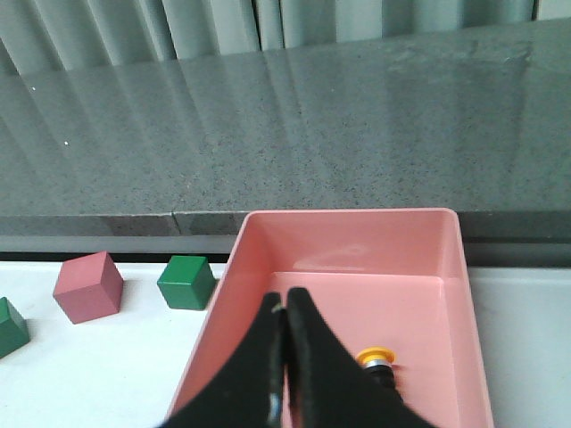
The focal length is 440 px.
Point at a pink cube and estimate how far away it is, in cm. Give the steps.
Position in the image: (87, 290)
Edges: (80, 258), (96, 317)
Apparent span = sqrt((96 - 80)^2 + (317 - 258)^2) = 61 px
Real span ≈ 8.0 cm
Depth = focal length * real span / apparent span = 440 * 8.0 / 61 = 57.7 cm
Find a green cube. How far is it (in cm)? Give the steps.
Position in the image: (187, 283)
Edges: (184, 309), (188, 256)
Apparent span = sqrt((188 - 184)^2 + (309 - 256)^2) = 53 px
Real span ≈ 6.5 cm
Depth = focal length * real span / apparent span = 440 * 6.5 / 53 = 54.0 cm
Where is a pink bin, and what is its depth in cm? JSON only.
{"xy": [384, 274], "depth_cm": 53.2}
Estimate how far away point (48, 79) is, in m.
1.181
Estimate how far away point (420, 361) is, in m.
0.438
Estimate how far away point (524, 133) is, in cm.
57.0
